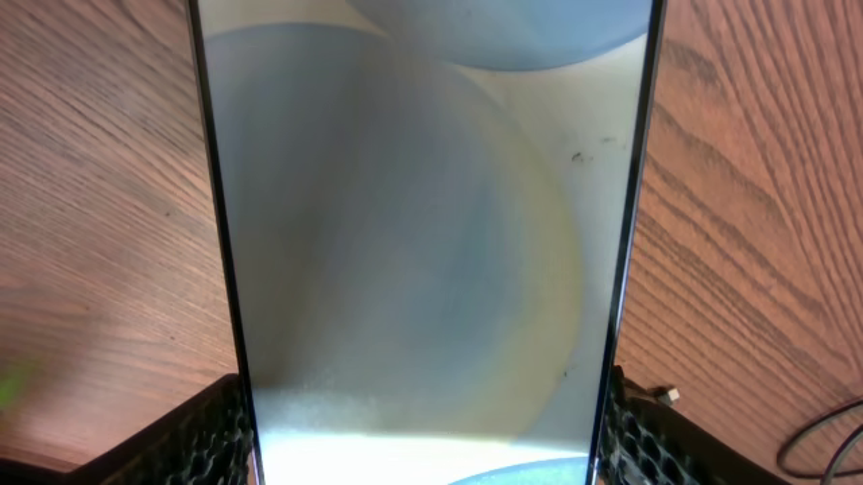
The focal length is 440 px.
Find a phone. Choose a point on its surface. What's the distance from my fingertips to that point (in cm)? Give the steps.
Where the fingertips would meet: at (428, 398), depth ≈ 9.5 cm
Phone: at (426, 125), depth ≈ 7.2 cm
Forward = object depth - fingertip depth = 7.2 - 9.5 = -2.3 cm
Right of the fingertips ≈ 0.0 cm
Down from the fingertips ≈ -5.3 cm
Total distance = √(forward² + right² + down²) = √((-2.3)² + 0.0² + (-5.3)²) = 5.8 cm
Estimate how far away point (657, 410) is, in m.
0.074
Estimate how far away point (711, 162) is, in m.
0.181
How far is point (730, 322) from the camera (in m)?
0.253
